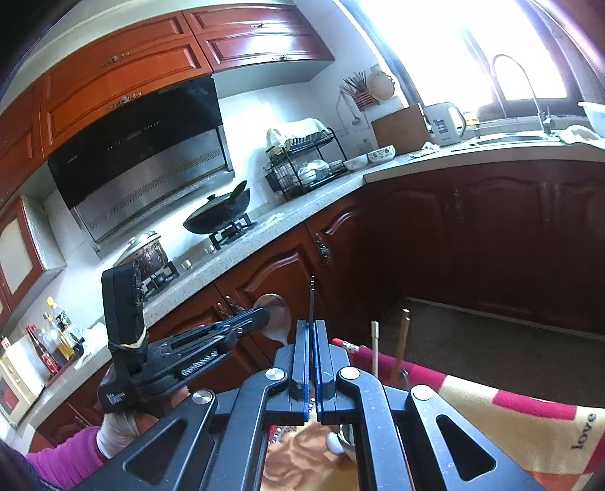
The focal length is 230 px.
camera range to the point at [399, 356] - 23 cm
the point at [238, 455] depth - 4 cm
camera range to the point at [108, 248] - 88 cm
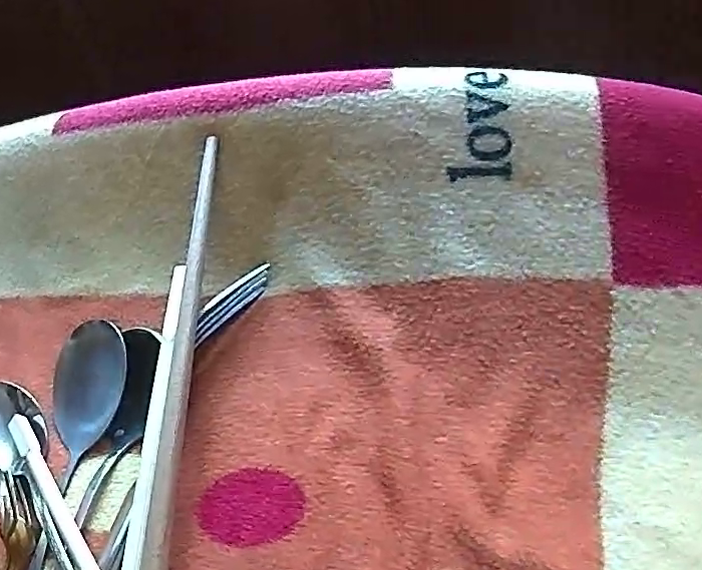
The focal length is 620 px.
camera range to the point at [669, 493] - 17 cm
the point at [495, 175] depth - 23 cm
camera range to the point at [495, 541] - 17 cm
